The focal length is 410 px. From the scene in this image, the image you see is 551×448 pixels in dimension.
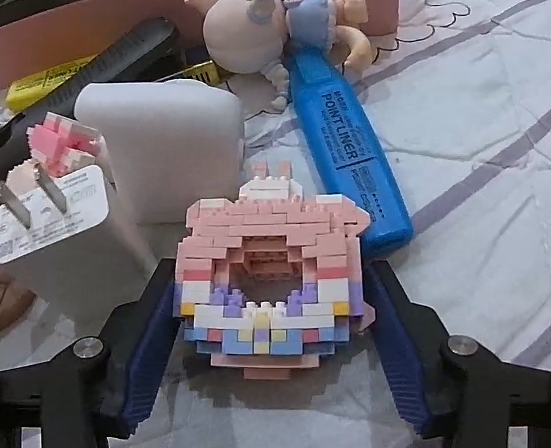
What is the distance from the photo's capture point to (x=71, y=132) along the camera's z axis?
0.14m

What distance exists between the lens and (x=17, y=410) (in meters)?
0.07

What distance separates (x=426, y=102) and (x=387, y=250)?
7.6cm

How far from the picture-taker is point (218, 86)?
186 millimetres

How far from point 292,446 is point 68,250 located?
0.08 meters

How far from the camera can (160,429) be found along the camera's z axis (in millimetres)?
108

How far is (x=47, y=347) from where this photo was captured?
0.13 meters

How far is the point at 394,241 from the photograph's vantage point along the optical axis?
12.3 cm

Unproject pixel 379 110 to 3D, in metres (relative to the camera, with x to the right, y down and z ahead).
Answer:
(0.044, -0.047, 0.163)

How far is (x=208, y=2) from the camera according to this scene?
0.16 m

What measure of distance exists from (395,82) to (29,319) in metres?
0.19

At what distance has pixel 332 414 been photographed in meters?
0.10

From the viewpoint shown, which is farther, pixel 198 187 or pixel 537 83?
pixel 537 83

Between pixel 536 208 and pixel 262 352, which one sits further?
pixel 536 208

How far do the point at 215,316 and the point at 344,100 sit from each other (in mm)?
98

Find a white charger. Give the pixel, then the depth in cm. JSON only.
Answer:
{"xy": [63, 237], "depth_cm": 9.8}

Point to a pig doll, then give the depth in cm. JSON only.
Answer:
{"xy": [273, 27], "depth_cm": 15.9}

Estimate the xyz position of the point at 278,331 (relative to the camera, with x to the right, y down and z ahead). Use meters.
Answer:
(0.001, 0.027, 0.098)

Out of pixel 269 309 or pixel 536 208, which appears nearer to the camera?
pixel 269 309

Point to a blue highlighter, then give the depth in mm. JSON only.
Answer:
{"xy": [349, 152], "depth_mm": 140}

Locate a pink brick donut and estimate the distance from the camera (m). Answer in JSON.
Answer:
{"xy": [267, 277], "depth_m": 0.122}
